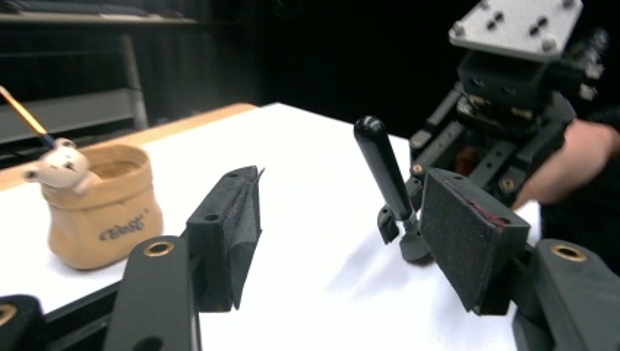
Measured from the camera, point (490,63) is 18.3 cm away.
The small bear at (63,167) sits 20.5 cm from the camera.
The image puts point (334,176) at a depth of 42.6 cm.
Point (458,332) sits 23.4 cm from the camera.
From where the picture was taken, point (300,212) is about 34.9 cm away.
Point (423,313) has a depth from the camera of 24.6 cm.
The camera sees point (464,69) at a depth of 19.2 cm.
